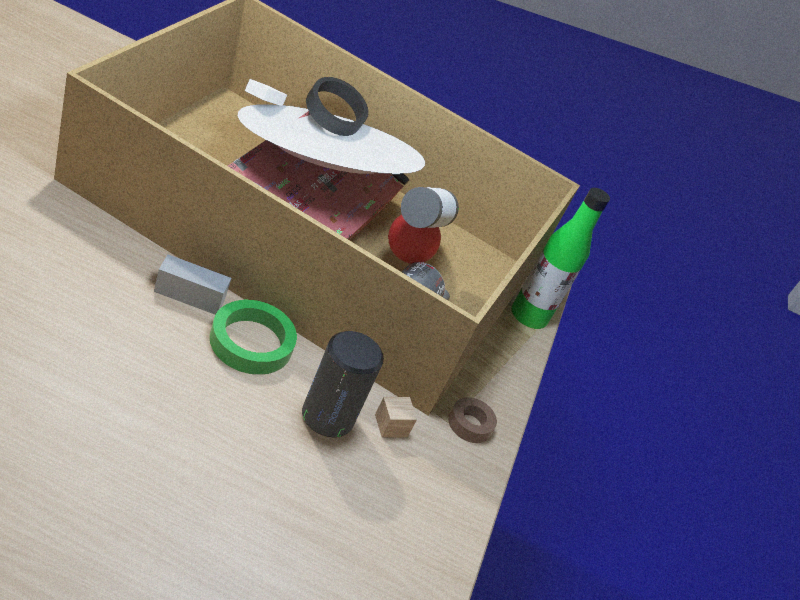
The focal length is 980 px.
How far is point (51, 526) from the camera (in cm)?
96.5
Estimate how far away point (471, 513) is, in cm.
115.0
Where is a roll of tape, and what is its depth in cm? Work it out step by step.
Position in the image: (469, 428)
Edge pixels: (452, 410), (493, 430)
Size in pixels = sqrt((493 - 452)^2 + (430 - 410)^2) = 46 px
Real size: about 5.8 cm
Distance from the camera = focal length * real size / size in pixels = 980 * 5.8 / 46 = 123.6 cm
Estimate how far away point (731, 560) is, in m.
2.484
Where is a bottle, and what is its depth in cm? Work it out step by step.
Position in the image: (559, 264)
Edge pixels: (545, 246), (581, 268)
Size in pixels = sqrt((581 - 545)^2 + (268 - 246)^2) = 42 px
Real size: about 5.8 cm
Distance from the camera = focal length * real size / size in pixels = 980 * 5.8 / 42 = 135.3 cm
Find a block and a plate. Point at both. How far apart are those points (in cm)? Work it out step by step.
Block: pixel (395, 417), depth: about 117.2 cm
Plate: pixel (329, 144), depth: about 138.6 cm
Offset in the image plane: about 37.3 cm
Depth offset = 138.6 - 117.2 = 21.4 cm
Distance = sqrt(offset in the image plane^2 + depth offset^2) = sqrt(37.3^2 + 21.4^2) = 43.0 cm
